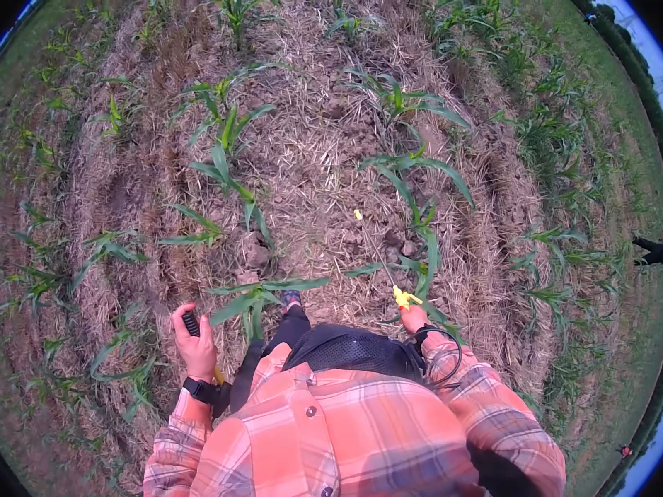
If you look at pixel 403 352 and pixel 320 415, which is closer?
pixel 320 415

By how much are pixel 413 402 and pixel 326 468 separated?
0.111 metres

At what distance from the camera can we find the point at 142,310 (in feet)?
3.614

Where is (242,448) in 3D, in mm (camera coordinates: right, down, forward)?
(-81, 182, 169)

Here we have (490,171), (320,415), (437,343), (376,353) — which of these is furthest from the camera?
(490,171)

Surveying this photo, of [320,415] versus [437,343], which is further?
[437,343]

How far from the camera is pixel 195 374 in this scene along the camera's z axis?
332 mm

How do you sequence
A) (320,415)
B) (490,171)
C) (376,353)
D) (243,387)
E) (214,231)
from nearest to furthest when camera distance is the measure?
1. (320,415)
2. (376,353)
3. (243,387)
4. (214,231)
5. (490,171)

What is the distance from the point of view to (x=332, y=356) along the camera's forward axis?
13.56 inches

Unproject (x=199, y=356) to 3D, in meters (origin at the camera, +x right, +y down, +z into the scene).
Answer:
(-0.210, 0.171, 0.338)

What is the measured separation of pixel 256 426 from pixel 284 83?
1547 millimetres

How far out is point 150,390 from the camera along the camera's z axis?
100.7 centimetres

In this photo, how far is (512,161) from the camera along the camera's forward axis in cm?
152.3

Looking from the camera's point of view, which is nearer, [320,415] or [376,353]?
[320,415]

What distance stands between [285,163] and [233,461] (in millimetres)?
1249

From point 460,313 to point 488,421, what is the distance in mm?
1268

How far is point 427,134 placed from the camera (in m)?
1.366

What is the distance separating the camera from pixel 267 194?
1207 millimetres

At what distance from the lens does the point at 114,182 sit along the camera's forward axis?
1.024 meters

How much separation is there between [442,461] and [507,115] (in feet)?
7.959

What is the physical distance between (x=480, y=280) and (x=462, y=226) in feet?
1.152

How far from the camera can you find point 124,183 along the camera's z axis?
109.5 cm

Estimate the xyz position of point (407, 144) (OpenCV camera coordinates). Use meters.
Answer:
(0.432, -0.588, 1.316)
